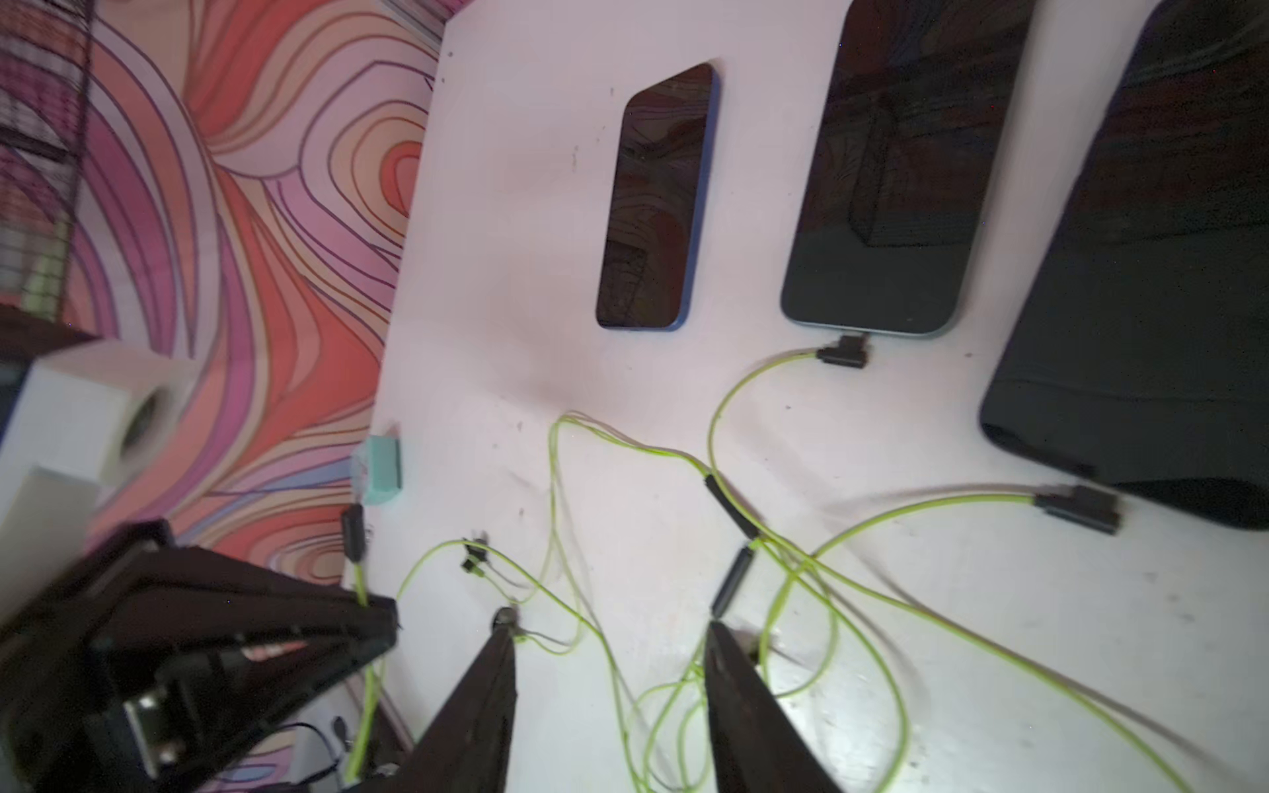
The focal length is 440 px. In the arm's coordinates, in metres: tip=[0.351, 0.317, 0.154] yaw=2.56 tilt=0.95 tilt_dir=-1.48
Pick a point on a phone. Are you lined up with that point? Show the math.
Phone: pixel (927, 56)
Spot straight below the gripper: (822, 577)
Offset right in the image: about 0.067 m
Offset up in the image: about 0.203 m
Image right, in the arm's axes = (cos(yaw), sin(yaw)) = (cos(2.56), sin(2.56)) = (-0.836, 0.549)
Image up, in the arm's axes = (-sin(yaw), cos(yaw)) = (-0.549, -0.836)
Move = offset right * image right + offset up * image up = 0.067 * (-0.836, 0.549) + 0.203 * (-0.549, -0.836) = (-0.167, -0.133) m
New position = tip + move = (0.351, 0.317) + (-0.167, -0.133) = (0.184, 0.184) m
Length of the move = sqrt((-0.167)^2 + (-0.133)^2) = 0.213 m
Lined up (within 0.02 m)? 0.213 >= 0.02, so no
